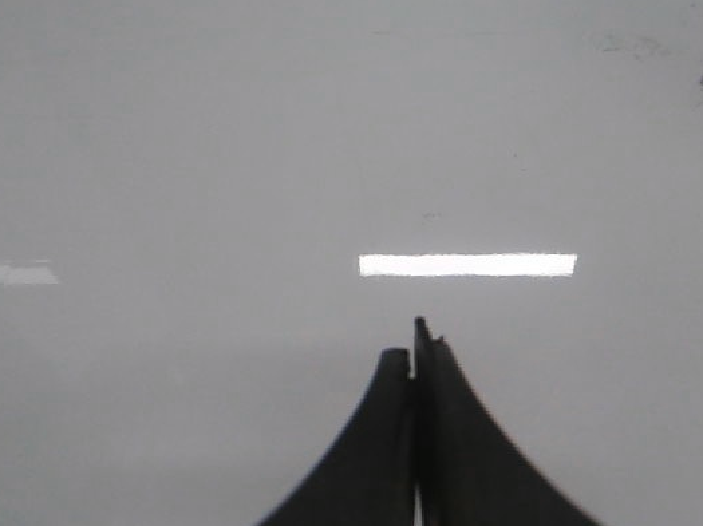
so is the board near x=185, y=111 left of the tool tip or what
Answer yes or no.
yes

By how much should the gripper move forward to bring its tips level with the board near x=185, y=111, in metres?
0.246 m

